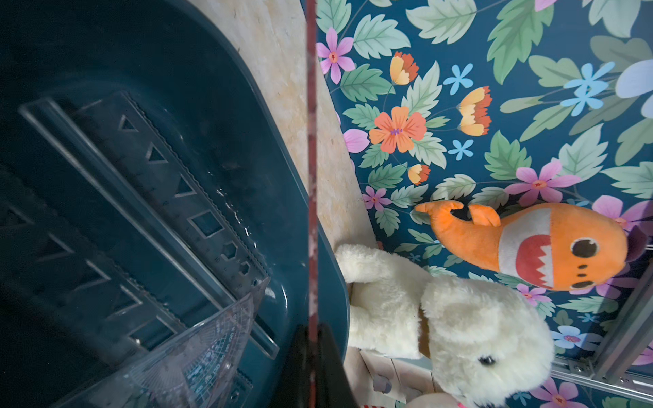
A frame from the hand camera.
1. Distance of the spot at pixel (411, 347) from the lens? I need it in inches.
10.1 inches
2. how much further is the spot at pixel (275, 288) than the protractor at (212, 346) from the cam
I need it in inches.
2.1 inches
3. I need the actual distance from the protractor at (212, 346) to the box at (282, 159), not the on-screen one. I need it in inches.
5.0 inches
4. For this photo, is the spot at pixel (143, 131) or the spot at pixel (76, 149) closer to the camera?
The spot at pixel (76, 149)
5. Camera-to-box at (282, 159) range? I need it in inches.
5.3 inches
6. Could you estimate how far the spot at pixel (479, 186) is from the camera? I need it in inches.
13.5 inches
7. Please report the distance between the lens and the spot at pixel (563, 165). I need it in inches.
11.1 inches
